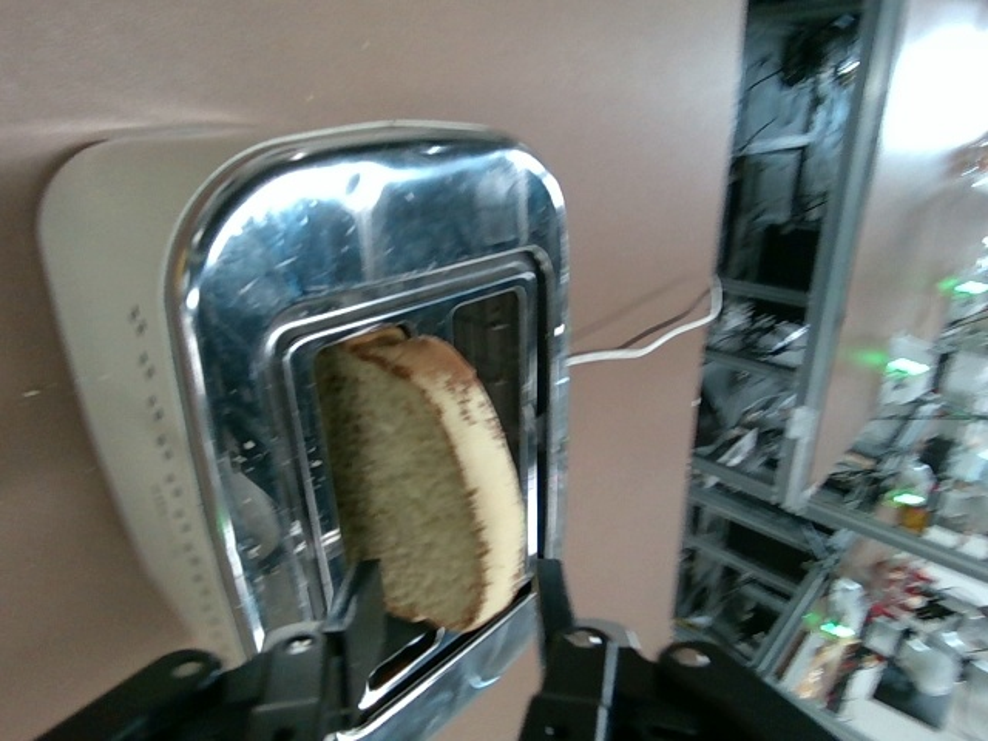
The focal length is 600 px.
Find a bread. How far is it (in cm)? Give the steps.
Pixel: (426, 493)
Endpoints: (400, 331), (450, 627)
Apparent size = sqrt((450 - 400)^2 + (627 - 331)^2) = 300 px
Physical size: about 9.4 cm
Depth = focal length * physical size / apparent size = 600 * 9.4 / 300 = 18.8 cm
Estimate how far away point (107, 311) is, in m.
0.184
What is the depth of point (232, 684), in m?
0.110
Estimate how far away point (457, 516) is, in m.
0.168
